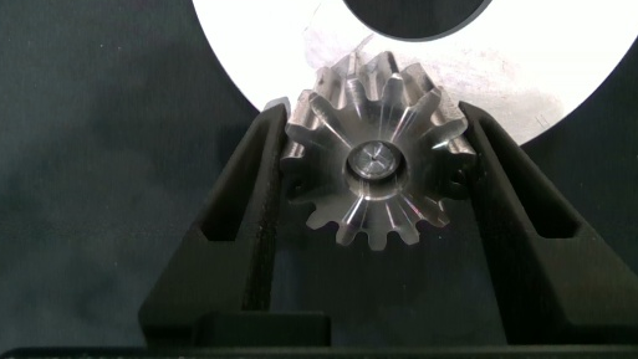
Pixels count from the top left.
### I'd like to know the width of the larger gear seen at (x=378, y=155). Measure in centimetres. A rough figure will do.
5

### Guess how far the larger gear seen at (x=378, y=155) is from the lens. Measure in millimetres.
101

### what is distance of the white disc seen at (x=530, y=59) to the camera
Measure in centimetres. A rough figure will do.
12

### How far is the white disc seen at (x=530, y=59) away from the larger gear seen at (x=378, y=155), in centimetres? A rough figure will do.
6

